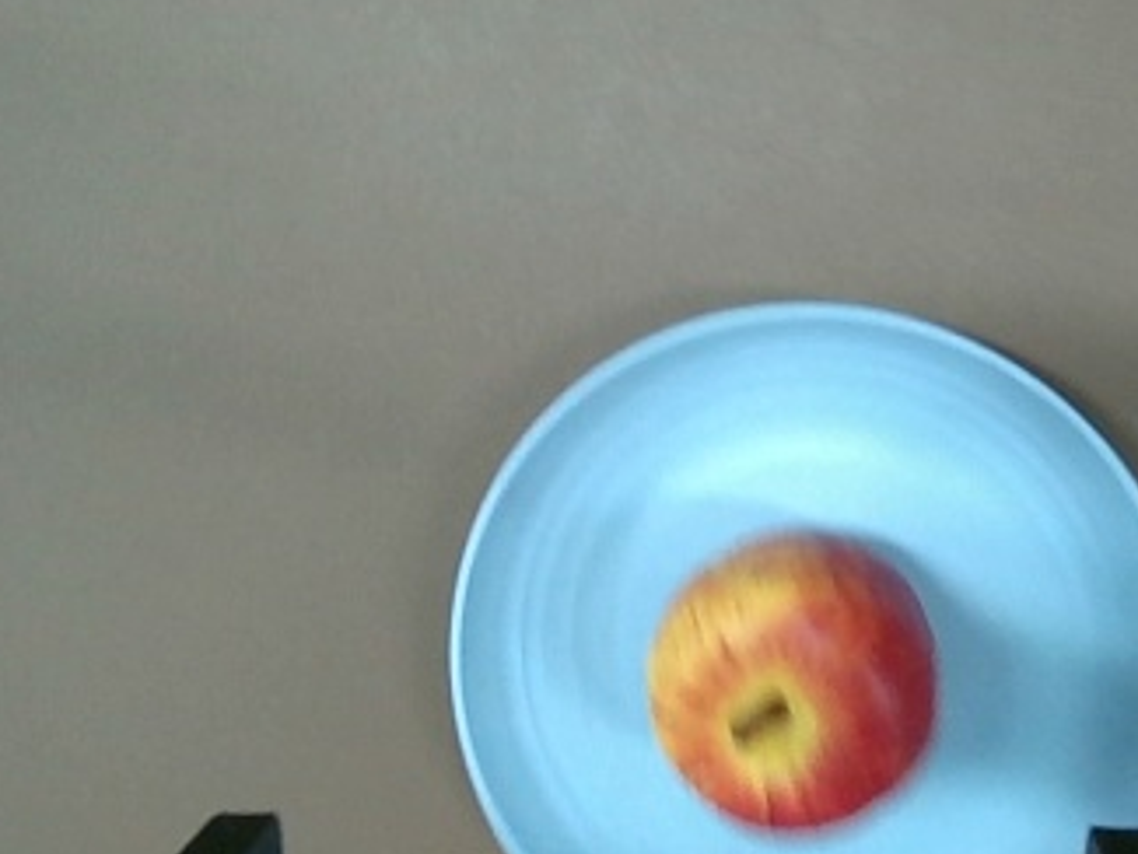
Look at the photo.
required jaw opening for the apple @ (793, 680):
7.0 cm.
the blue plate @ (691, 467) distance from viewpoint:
37.7 cm.
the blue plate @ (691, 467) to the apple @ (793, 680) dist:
7.6 cm.
